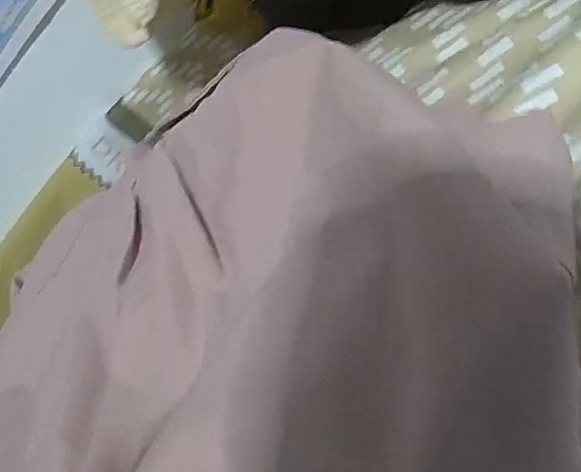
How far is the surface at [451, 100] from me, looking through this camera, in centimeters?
19.3 cm
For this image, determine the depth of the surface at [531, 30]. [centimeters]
18.3 cm
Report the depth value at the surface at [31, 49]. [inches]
14.9 in
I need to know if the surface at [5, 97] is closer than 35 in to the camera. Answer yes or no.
yes
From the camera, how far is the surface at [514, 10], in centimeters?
19.7 cm
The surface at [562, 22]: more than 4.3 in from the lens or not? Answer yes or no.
yes
